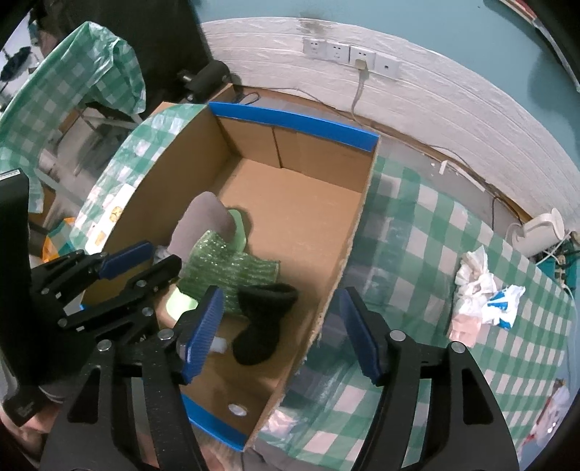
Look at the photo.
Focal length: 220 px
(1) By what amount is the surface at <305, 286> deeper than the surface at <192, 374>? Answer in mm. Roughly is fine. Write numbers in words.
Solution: one hundred ninety-six millimetres
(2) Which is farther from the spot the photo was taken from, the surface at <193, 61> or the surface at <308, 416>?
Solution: the surface at <193, 61>
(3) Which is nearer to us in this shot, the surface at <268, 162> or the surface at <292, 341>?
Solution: the surface at <292, 341>
